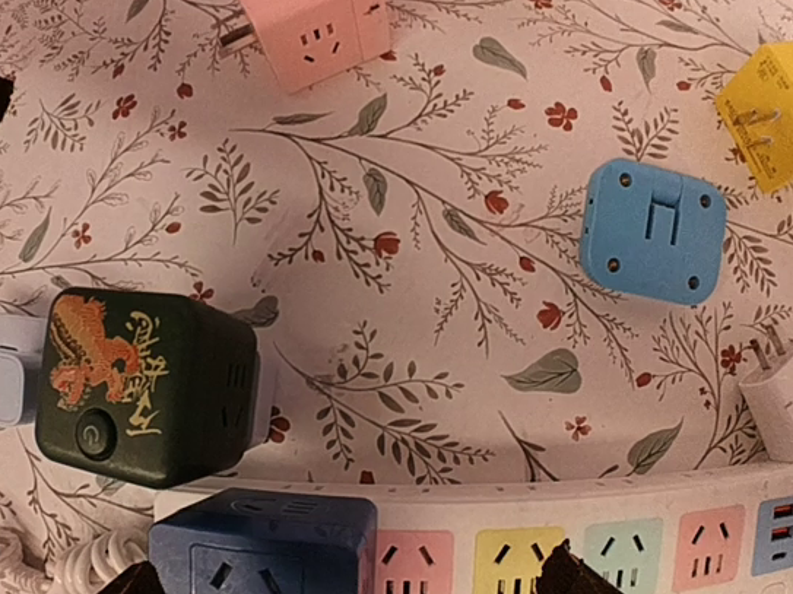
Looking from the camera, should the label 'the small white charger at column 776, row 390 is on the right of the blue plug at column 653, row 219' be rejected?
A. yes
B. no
B

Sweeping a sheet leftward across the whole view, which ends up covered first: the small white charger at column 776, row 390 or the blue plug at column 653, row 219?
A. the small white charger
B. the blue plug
A

